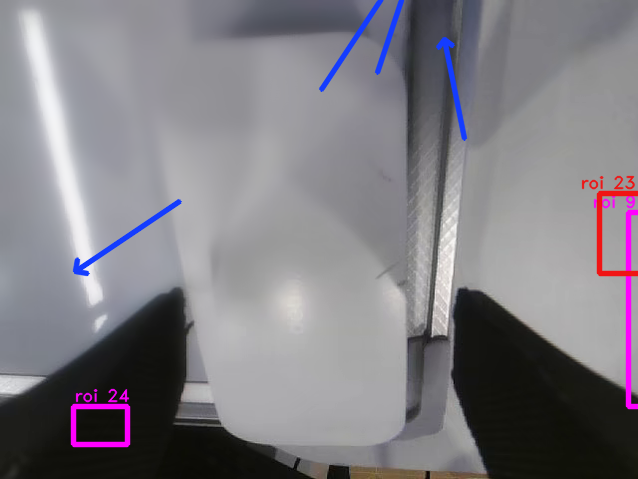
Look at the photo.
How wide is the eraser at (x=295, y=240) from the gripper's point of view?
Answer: Approx. 6.0 cm.
